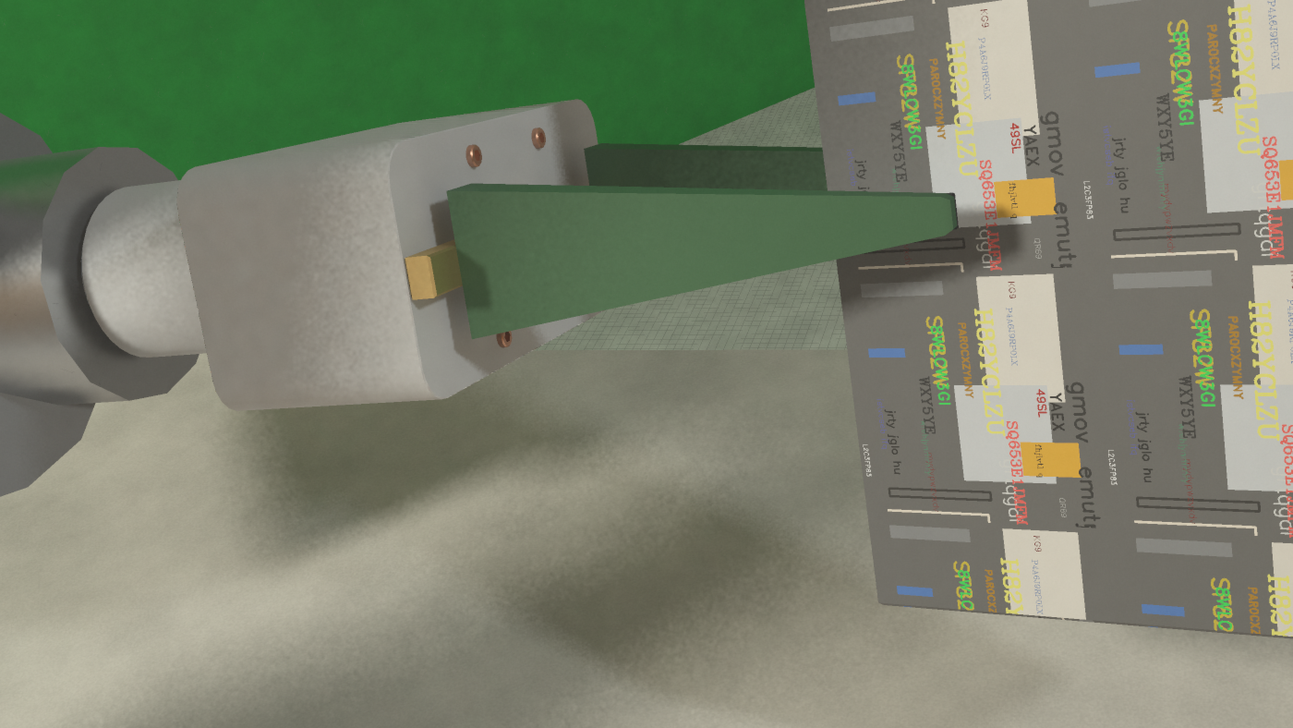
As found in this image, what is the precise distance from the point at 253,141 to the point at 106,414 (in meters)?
1.873

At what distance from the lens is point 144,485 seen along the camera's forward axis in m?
0.554

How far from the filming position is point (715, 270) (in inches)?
12.46

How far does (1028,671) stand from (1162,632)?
0.036 meters

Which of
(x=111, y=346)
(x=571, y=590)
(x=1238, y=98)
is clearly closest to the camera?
(x=1238, y=98)

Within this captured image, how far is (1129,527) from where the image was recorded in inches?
12.44

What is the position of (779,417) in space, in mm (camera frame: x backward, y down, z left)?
(-521, 17, -43)

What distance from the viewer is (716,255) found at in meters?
0.316

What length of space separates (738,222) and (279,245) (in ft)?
0.317

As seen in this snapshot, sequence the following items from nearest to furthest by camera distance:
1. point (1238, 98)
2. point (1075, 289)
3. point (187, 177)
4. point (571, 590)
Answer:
point (1238, 98), point (1075, 289), point (187, 177), point (571, 590)

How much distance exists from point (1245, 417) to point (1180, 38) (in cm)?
7.1

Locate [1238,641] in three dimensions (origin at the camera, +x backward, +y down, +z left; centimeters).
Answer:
(-40.0, 6.9, -14.7)

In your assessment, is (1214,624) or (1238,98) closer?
(1238,98)

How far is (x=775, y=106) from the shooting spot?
287.4 centimetres

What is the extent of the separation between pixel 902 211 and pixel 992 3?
0.043m

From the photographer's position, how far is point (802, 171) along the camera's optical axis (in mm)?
376

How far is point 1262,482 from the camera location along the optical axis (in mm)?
300

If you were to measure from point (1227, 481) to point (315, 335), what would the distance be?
0.184 meters

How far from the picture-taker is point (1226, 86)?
28.5 cm

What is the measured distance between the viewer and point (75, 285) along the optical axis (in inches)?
15.58

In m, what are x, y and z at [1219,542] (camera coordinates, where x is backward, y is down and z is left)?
(-0.307, 0.034, -0.110)

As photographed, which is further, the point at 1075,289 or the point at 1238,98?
the point at 1075,289

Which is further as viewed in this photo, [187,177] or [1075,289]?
[187,177]
